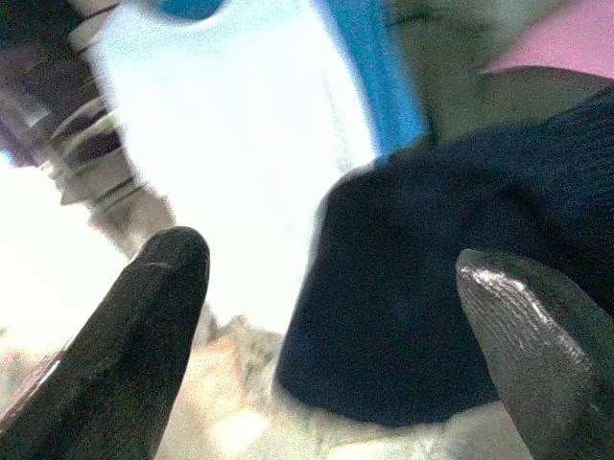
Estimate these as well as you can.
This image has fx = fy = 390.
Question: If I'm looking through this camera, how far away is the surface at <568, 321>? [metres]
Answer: 0.065

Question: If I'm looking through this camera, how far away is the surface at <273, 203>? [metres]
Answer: 0.743

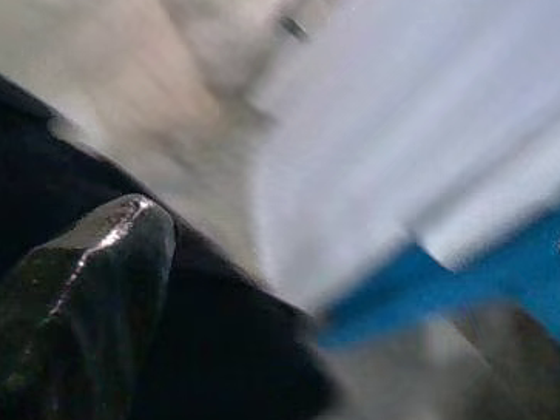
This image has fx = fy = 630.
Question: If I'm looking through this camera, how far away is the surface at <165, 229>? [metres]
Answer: 0.104

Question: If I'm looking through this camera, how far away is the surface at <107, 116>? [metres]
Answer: 0.991

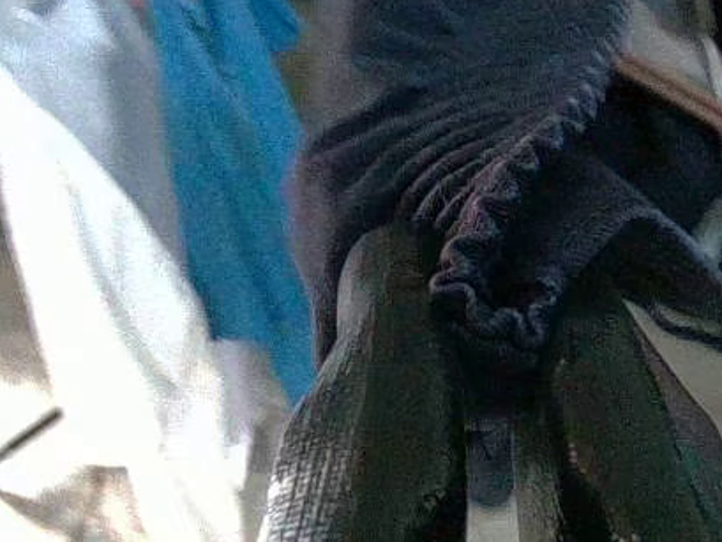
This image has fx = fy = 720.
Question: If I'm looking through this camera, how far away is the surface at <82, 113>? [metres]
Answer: 0.650

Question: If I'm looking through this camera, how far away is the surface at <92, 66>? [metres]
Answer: 0.630

